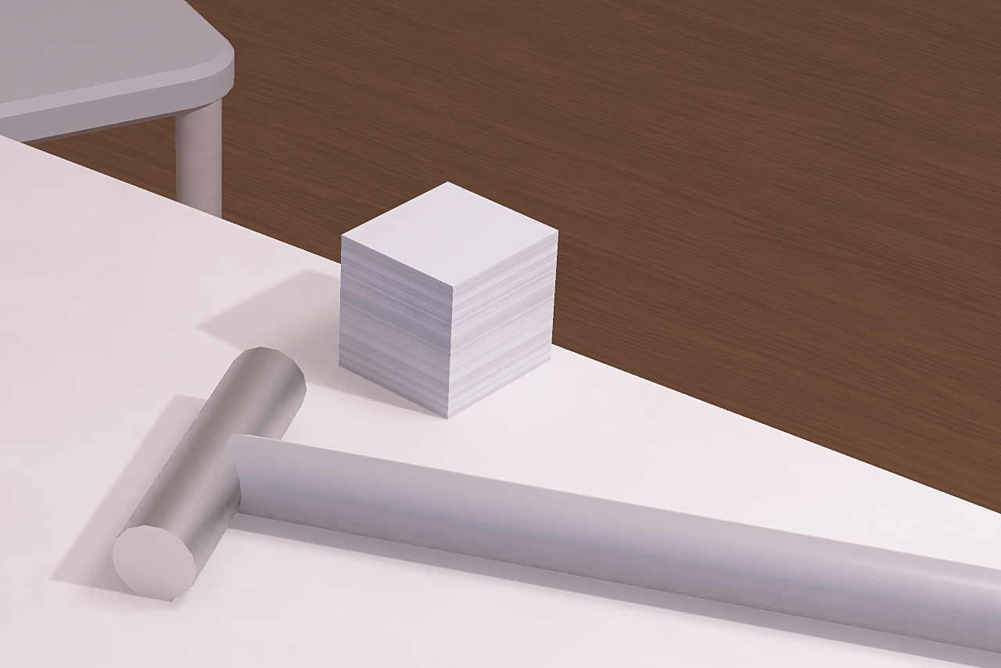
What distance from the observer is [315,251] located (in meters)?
2.57

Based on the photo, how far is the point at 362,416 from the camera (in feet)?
3.35

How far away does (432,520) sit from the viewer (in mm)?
941

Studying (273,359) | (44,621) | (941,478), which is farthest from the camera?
(941,478)

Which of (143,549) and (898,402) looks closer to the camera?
(143,549)

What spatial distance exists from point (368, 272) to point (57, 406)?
0.371 feet

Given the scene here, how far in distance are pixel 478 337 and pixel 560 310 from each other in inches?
58.64

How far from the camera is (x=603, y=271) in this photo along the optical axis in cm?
256.7

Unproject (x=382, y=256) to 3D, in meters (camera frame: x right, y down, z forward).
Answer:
(-0.039, -0.026, 1.014)

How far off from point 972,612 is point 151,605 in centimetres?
24.7

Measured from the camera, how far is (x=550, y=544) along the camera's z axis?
3.064 ft

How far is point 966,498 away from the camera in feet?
7.52

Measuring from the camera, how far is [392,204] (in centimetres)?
265.2

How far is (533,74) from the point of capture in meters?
2.89

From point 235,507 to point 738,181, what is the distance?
1805 millimetres

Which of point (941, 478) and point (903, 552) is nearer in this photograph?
point (903, 552)

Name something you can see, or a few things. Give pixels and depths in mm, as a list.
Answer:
- block (446, 299): 1001 mm

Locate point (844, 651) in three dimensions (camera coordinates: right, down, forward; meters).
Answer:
(0.104, 0.096, 0.920)
